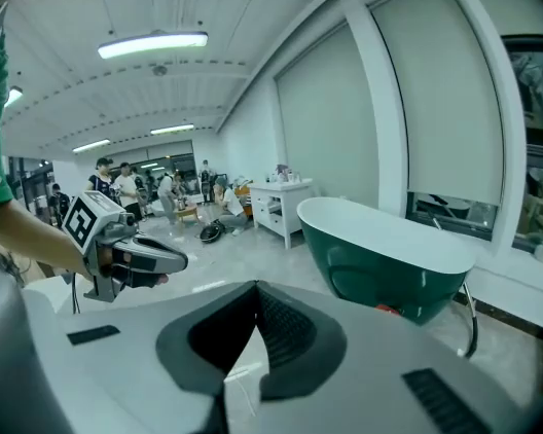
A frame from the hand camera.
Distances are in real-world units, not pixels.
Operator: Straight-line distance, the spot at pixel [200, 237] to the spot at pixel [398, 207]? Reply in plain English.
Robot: Measured in 3D, the distance from the spot at pixel [200, 237] to the spot at pixel [398, 207] is 2.62 metres.
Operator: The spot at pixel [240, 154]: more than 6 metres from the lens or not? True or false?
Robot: False
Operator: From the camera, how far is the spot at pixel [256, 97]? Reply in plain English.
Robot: From the viewpoint of this photo, the spot at pixel [256, 97] is 2.42 metres away.
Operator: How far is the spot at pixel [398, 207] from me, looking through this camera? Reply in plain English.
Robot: From the lens, the spot at pixel [398, 207] is about 1.11 metres away.
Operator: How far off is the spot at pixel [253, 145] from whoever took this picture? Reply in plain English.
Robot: From where the picture was taken, the spot at pixel [253, 145] is about 3.03 metres away.
